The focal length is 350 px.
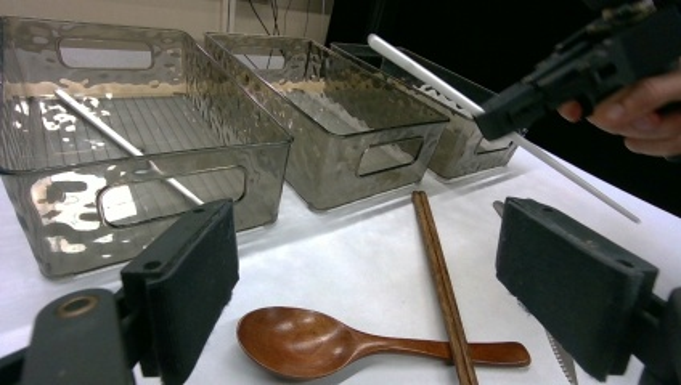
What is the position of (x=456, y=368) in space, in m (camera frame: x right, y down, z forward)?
(0.068, 0.102, 0.201)

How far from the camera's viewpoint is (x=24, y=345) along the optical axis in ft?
0.556

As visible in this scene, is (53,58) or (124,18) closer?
(53,58)

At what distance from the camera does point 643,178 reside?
0.741 m

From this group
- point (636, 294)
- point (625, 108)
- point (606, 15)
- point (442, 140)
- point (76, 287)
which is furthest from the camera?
point (442, 140)

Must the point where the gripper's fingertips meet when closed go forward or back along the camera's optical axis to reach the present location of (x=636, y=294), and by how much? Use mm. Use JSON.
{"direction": "back", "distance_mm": 51}

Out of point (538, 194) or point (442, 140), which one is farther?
point (538, 194)

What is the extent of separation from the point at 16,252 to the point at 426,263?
27.5 cm

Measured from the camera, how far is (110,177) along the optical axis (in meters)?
0.180

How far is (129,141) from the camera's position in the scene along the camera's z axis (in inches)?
12.74

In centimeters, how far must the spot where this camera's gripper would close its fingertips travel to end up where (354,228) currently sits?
18.6

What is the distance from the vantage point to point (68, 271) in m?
0.198

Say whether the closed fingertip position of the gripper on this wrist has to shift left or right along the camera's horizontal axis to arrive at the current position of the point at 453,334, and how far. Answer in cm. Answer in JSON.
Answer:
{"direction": "right", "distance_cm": 6.1}

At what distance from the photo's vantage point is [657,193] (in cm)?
73.1

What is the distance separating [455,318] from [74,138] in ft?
1.139

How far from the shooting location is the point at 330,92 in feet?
1.673

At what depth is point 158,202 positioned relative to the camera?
0.265 metres

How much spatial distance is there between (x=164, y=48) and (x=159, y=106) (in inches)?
2.61

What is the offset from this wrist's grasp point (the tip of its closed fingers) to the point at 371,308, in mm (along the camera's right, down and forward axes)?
(12, 71, 121)

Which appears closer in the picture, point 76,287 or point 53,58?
point 76,287

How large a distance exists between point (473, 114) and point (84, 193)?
0.245m

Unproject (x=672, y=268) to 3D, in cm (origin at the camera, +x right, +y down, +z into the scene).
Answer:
(34.6, 7.9, 36.2)

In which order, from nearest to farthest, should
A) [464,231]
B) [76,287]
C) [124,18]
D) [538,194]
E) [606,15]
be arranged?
[76,287]
[606,15]
[464,231]
[538,194]
[124,18]

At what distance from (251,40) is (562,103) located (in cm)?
37.2

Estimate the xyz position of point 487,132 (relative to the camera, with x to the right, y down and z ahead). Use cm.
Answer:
(10.3, -4.3, 24.4)

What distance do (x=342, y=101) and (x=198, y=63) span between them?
0.196 metres

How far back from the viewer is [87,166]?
17.1cm
